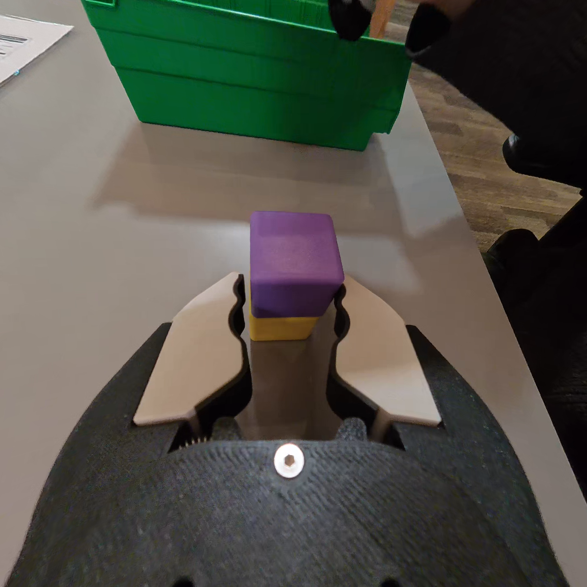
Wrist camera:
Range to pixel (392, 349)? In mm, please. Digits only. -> 81
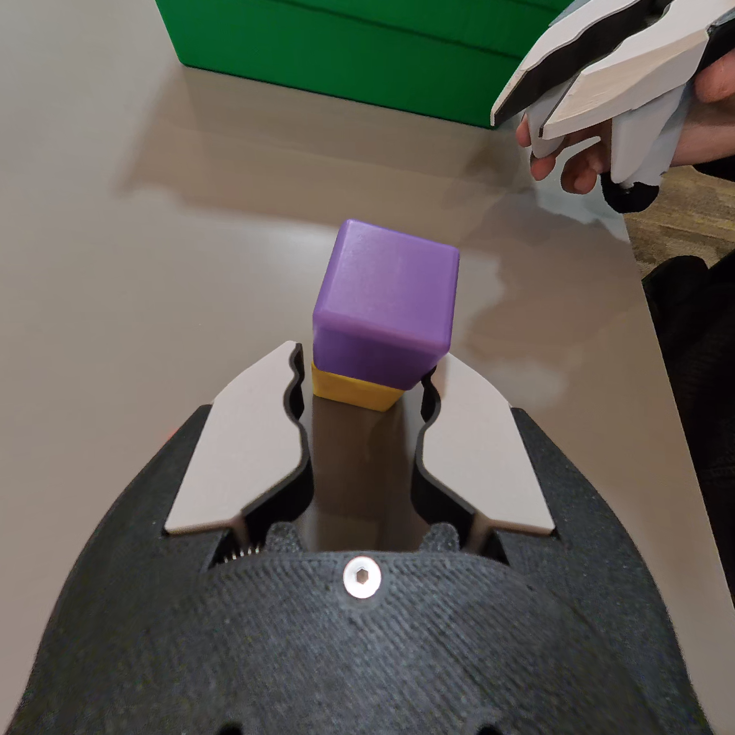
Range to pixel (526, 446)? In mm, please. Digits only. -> 78
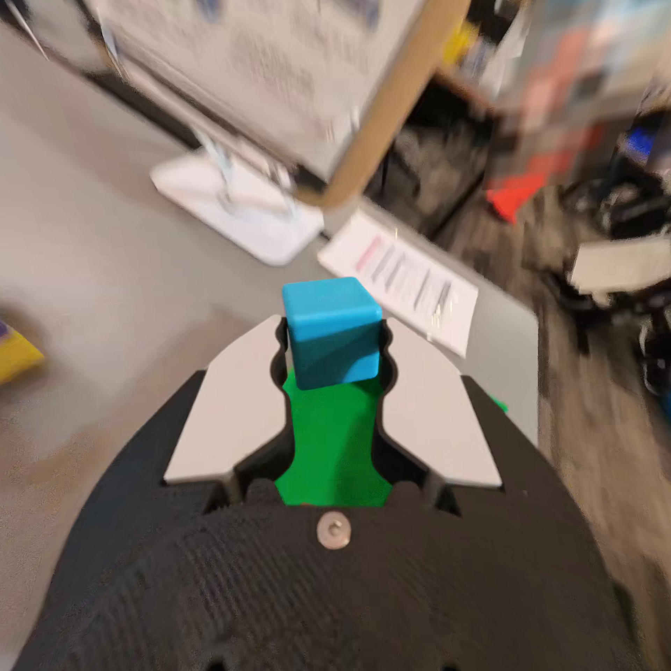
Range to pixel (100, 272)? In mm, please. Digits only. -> 313
